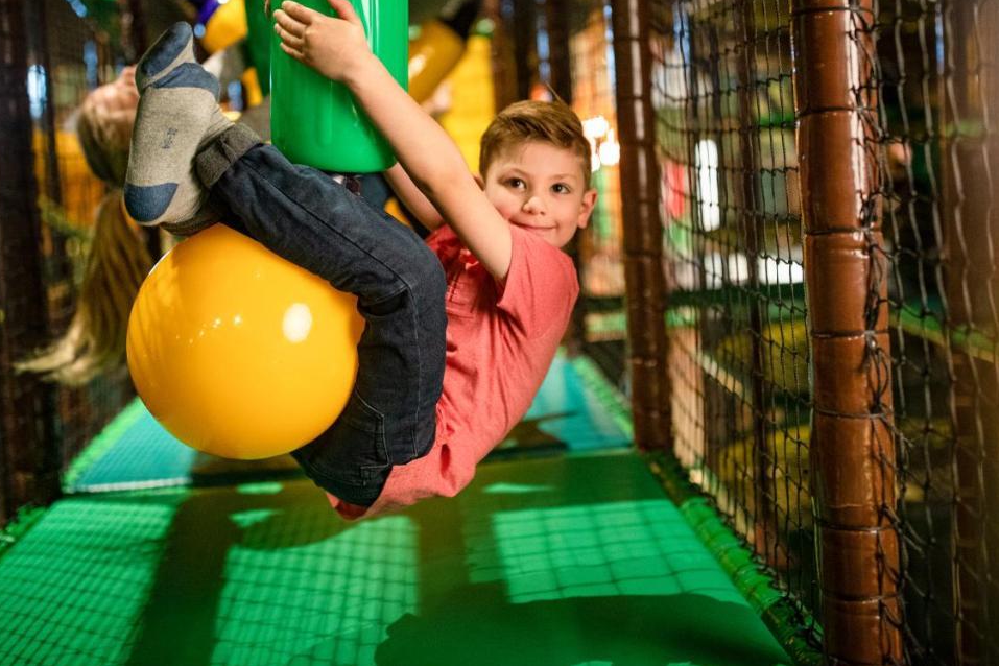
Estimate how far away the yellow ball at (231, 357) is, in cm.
114.5
